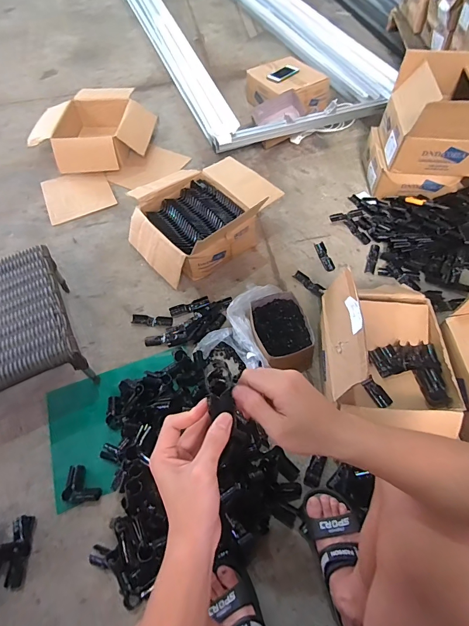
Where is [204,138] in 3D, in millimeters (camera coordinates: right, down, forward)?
(-139, -805, 1616)

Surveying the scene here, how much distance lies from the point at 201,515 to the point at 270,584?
0.543 m

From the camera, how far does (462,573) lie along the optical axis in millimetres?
402

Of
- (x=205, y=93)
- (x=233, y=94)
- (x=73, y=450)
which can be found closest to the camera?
(x=73, y=450)

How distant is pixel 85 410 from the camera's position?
0.921 m

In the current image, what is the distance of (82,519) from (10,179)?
4.576 ft

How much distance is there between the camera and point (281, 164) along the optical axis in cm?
148.0

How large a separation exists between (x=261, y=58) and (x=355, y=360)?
1.961 meters

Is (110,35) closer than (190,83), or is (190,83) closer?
(190,83)

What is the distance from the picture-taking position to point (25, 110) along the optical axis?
185.1cm

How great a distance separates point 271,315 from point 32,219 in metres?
1.026

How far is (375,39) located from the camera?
6.647 feet

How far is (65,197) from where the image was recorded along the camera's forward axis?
4.671 feet

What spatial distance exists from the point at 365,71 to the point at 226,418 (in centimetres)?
183.4

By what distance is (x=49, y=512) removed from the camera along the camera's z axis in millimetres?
801

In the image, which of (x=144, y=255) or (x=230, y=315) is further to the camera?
(x=144, y=255)

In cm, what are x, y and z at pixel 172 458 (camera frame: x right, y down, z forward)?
(-6.6, 15.3, 37.0)

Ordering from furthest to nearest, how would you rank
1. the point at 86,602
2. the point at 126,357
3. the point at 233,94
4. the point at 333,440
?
the point at 233,94, the point at 126,357, the point at 86,602, the point at 333,440

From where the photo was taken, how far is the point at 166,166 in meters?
1.517

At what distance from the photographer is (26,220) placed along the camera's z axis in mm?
1362

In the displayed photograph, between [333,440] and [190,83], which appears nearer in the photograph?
[333,440]

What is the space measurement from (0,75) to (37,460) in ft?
7.460

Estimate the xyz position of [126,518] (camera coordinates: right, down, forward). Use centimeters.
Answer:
(-22.8, 43.2, 73.7)
